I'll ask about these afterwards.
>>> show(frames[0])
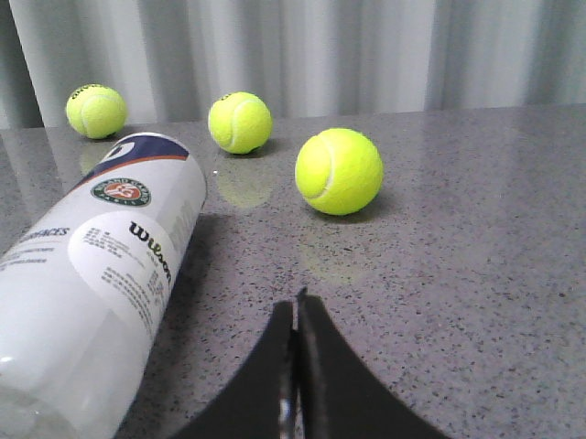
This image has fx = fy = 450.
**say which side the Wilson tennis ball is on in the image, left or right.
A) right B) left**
B

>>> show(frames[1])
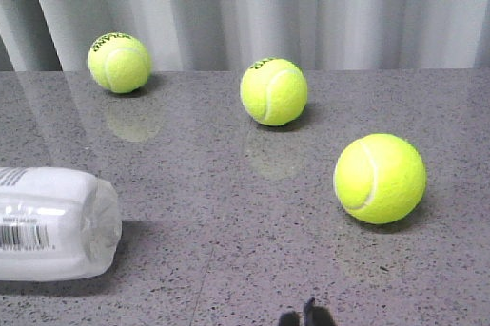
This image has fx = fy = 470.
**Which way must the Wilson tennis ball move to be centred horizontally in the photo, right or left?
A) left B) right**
B

